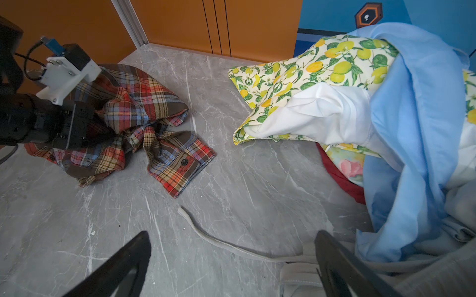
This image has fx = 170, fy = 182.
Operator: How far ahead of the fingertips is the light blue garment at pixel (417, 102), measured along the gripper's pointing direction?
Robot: 0.145 m
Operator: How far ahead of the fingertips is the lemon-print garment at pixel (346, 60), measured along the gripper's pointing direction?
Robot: 0.215 m
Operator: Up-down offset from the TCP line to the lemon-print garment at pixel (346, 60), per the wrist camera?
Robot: up 0.080 m
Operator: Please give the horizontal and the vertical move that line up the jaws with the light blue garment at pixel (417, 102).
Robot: right 0.235 m and up 0.036 m
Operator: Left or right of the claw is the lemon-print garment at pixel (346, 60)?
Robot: right
